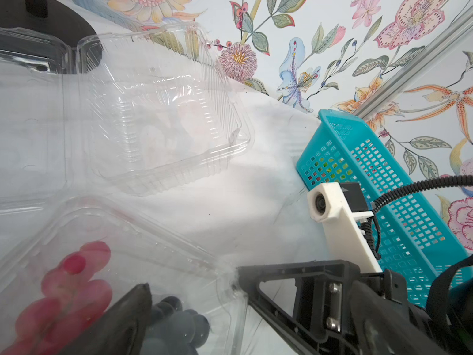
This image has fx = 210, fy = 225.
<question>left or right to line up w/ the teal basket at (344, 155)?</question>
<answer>right</answer>
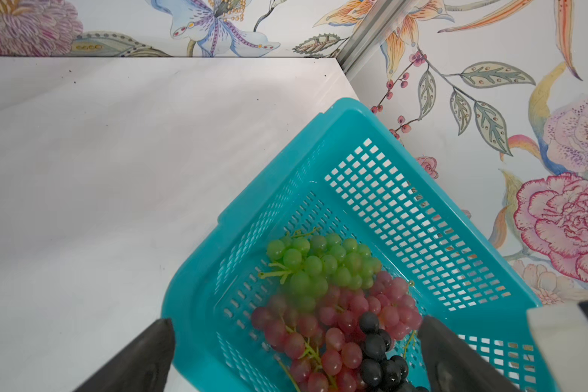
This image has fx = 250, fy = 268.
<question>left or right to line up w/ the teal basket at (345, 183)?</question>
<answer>right</answer>
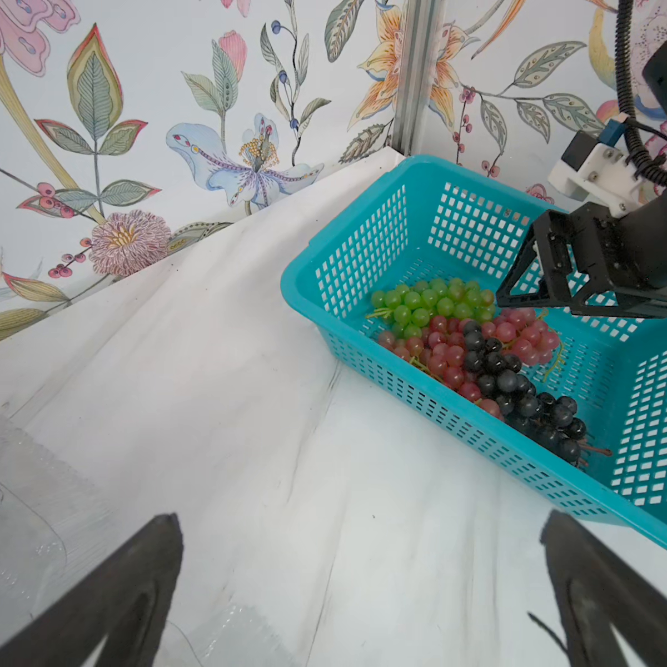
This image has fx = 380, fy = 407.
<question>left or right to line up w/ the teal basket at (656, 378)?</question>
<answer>right</answer>
